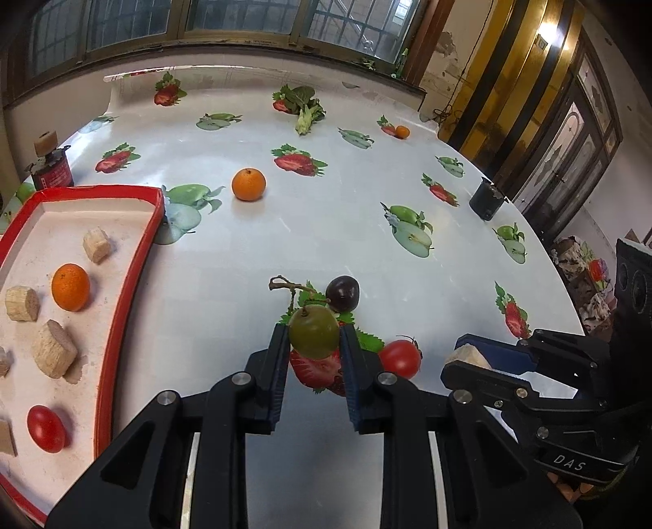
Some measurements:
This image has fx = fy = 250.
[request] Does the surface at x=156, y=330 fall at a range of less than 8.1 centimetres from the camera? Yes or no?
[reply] No.
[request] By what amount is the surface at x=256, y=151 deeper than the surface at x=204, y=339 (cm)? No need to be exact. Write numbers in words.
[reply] Seventeen centimetres.
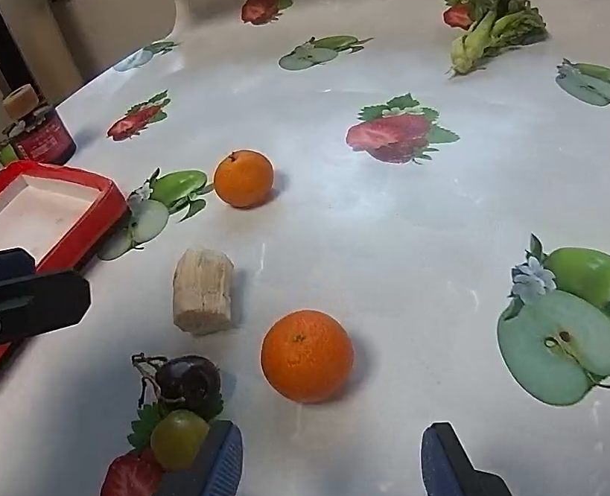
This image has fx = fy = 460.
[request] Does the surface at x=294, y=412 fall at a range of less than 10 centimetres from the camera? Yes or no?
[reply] No.
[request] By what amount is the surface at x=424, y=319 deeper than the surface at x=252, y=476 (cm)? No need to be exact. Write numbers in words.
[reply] Three centimetres.
